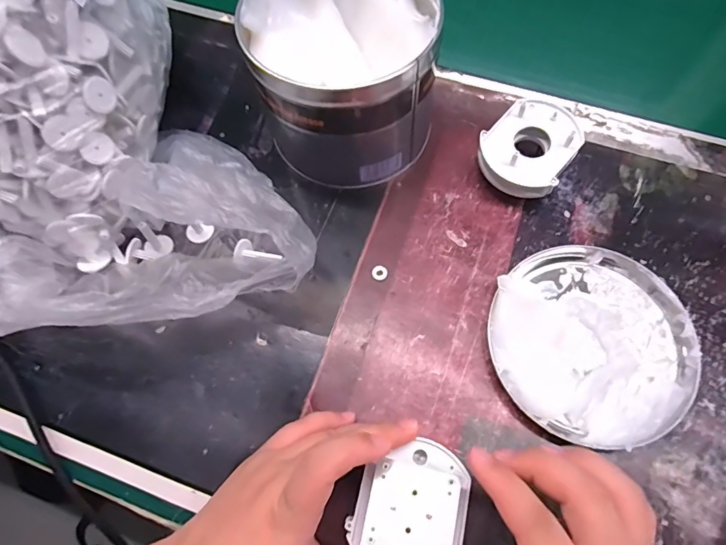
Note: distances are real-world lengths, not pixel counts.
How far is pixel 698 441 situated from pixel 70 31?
0.438 metres

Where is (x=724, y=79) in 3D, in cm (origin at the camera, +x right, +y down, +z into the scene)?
(62.1, -33.1, 73.8)

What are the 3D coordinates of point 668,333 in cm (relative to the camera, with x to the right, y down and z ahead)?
(20.3, 4.0, 28.7)

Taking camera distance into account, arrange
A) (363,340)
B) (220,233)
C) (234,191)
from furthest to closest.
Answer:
(220,233) → (363,340) → (234,191)

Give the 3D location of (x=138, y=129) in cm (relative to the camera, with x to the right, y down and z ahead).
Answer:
(-14.8, -9.5, 30.1)

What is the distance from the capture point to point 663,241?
314 millimetres

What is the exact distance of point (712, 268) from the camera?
30.3cm

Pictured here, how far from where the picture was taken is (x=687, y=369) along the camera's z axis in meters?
0.273

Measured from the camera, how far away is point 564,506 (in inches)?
7.40

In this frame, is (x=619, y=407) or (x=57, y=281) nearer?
(x=619, y=407)

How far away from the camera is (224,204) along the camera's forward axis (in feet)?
0.820

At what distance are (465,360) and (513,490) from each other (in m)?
0.107

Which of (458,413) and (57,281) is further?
(57,281)

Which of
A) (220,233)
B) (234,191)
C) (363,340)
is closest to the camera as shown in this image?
(234,191)

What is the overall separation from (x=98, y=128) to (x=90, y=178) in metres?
0.031

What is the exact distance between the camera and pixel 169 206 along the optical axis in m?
0.247

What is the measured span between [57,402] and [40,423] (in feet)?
0.047

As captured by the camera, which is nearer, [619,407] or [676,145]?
[619,407]

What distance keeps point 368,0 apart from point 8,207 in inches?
10.61

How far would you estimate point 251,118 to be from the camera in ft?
1.223

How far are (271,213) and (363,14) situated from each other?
170mm

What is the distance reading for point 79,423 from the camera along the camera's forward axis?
0.948ft

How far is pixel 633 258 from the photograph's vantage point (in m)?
0.305
